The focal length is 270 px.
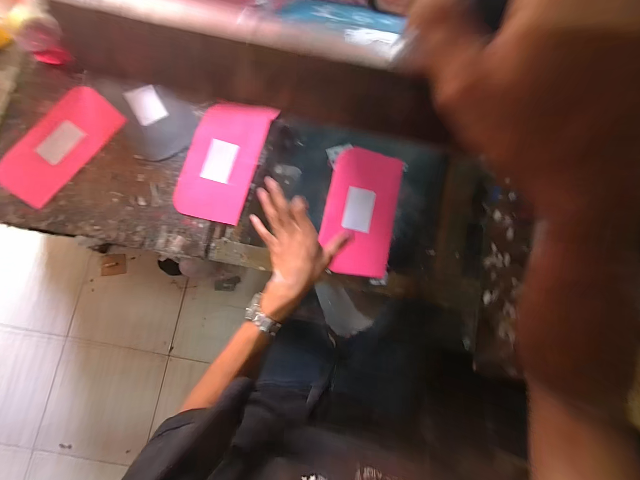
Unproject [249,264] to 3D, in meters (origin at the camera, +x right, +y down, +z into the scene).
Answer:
(-0.131, 0.045, 0.496)

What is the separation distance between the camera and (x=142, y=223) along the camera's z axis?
48.7cm

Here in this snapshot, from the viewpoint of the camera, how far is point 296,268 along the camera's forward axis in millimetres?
390

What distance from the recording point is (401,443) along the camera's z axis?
0.573 m

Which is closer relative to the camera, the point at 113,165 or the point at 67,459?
the point at 113,165

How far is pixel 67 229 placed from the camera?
479mm

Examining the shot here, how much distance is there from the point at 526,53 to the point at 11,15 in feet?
2.415

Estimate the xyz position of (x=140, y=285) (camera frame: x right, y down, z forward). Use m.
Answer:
(-0.712, 0.179, 1.063)

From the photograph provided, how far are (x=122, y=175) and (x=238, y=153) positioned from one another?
0.214 meters

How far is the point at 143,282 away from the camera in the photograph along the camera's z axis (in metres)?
1.064

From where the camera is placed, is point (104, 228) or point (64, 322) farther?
point (64, 322)

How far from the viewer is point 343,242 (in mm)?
432

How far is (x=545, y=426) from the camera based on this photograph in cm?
23.8

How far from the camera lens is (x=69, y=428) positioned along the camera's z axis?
3.270 ft

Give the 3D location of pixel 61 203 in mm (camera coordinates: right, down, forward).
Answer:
(-463, -66, 481)

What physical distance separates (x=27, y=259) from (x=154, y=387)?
745 millimetres

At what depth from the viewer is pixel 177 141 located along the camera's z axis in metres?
0.509

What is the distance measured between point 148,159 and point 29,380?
3.786ft

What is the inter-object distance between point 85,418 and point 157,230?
1046 millimetres

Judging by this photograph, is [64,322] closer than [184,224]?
No

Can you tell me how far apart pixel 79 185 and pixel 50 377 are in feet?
3.279
